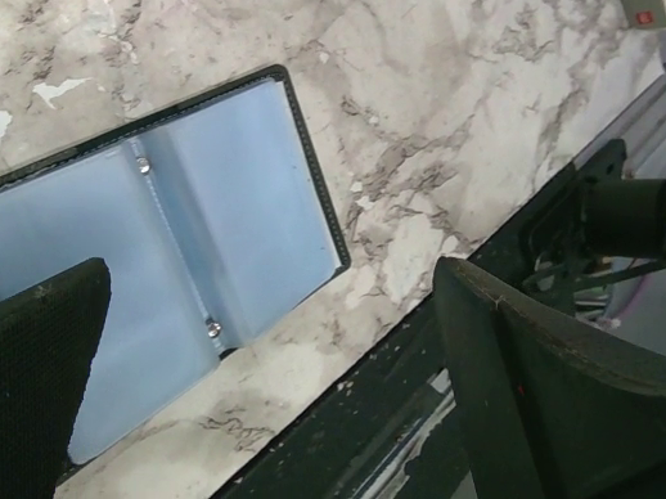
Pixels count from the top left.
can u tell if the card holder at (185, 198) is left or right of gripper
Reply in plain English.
Left!
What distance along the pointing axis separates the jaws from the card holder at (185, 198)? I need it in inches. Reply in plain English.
Estimated 2.2 inches.
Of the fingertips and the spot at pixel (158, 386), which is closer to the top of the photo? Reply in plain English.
The fingertips are nearer the top of the photo than the spot at pixel (158, 386).
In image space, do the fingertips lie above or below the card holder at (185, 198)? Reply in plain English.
In the image, the fingertips are below the card holder at (185, 198).
